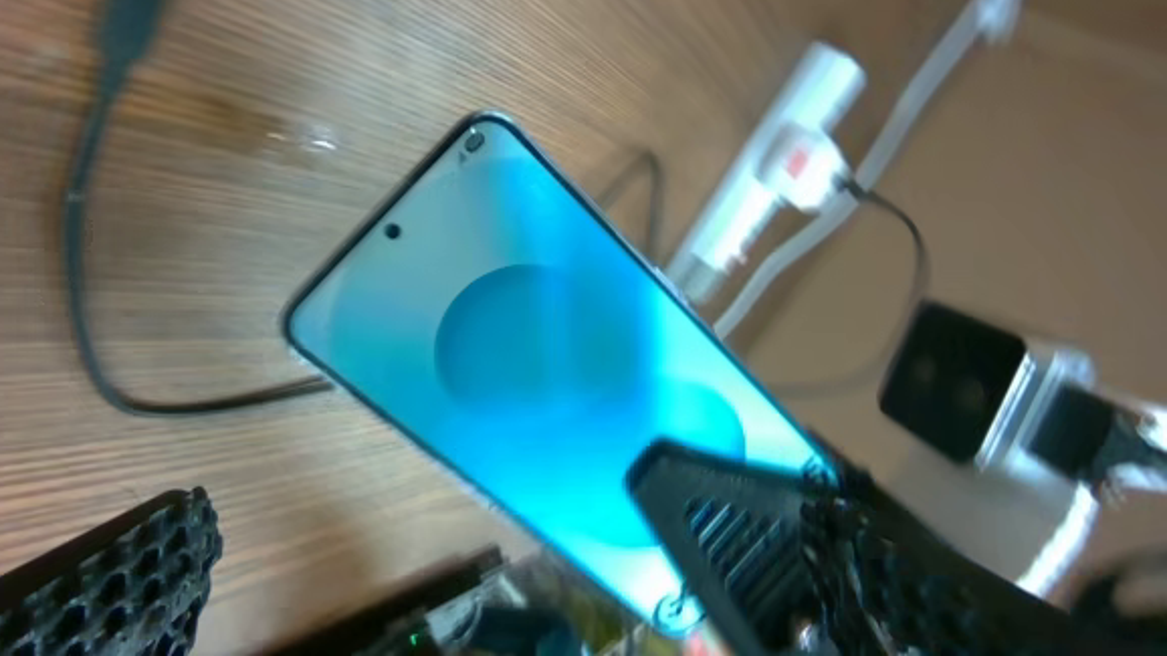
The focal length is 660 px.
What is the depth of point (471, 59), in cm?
25.0
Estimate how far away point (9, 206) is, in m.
0.17
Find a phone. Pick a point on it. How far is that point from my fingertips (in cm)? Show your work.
Where the fingertips would meet: at (515, 526), depth ≈ 9.5 cm
Phone: at (487, 315), depth ≈ 15.0 cm
Forward = object depth - fingertip depth = 15.0 - 9.5 = 5.5 cm
Right of the fingertips ≈ -0.7 cm
Down from the fingertips ≈ -2.9 cm
Distance = √(forward² + right² + down²) = √(5.5² + (-0.7)² + (-2.9)²) = 6.3 cm
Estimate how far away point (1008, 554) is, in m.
0.17
